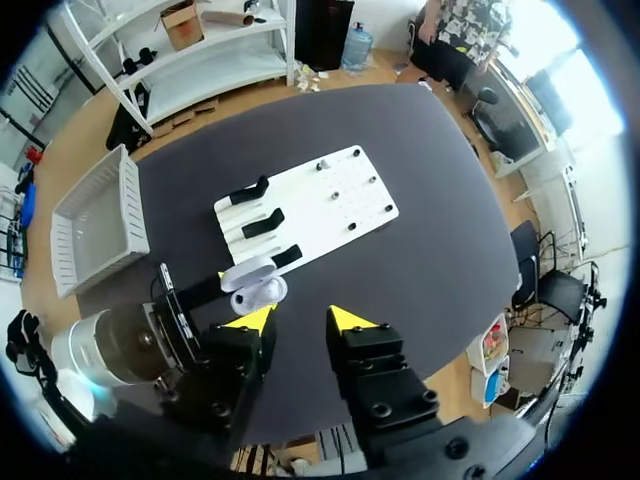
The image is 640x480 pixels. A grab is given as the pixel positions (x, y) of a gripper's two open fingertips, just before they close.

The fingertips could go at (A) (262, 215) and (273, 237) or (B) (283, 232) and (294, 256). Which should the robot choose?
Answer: A

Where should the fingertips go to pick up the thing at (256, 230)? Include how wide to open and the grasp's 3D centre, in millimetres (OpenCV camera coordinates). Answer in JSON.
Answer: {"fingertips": [[259, 215], [270, 239]], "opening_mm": 42, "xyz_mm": [-67, -10, 331]}

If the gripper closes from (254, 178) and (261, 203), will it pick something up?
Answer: Yes

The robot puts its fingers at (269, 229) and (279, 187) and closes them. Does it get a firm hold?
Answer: No

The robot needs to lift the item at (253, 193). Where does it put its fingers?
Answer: [[228, 208], [273, 181]]

